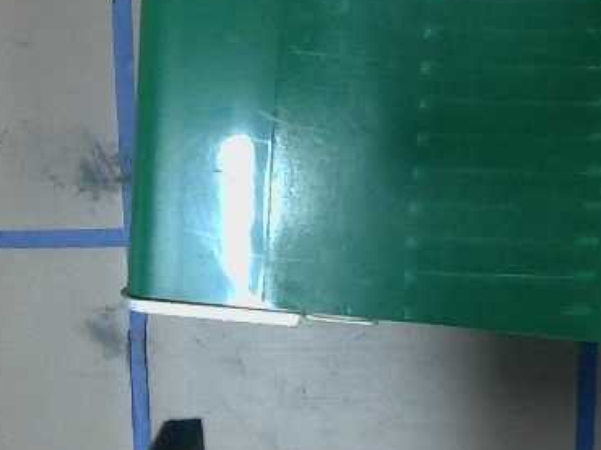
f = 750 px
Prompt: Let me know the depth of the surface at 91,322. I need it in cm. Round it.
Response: about 43 cm

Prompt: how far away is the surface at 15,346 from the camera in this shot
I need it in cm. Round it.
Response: about 44 cm

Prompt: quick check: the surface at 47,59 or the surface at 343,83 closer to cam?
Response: the surface at 343,83

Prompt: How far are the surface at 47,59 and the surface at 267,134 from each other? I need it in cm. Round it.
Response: about 15 cm

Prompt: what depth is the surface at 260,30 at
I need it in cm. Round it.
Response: about 31 cm

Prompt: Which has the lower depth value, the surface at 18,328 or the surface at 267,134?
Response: the surface at 267,134

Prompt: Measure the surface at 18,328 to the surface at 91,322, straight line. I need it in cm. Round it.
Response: about 4 cm

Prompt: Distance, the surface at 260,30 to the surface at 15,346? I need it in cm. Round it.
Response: about 24 cm

